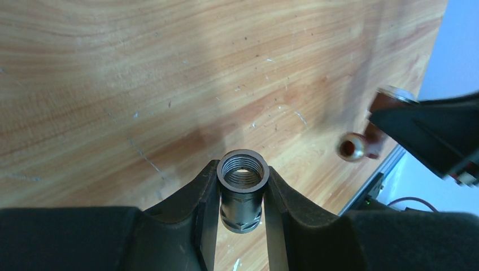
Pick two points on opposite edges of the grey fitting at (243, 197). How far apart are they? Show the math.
Real span ≈ 4.9 cm
Opposite edges: (243, 149), (243, 232)
Span in the image = 232 - 149 = 83 px
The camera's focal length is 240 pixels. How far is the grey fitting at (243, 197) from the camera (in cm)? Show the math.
Distance = focal length · real span / span in the image = 240 · 4.9 / 83 = 14.2 cm
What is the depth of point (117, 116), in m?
0.108
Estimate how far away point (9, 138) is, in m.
0.085
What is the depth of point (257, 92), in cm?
16.7
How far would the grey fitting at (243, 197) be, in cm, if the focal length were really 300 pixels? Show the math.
Distance = focal length · real span / span in the image = 300 · 4.9 / 83 = 17.7 cm
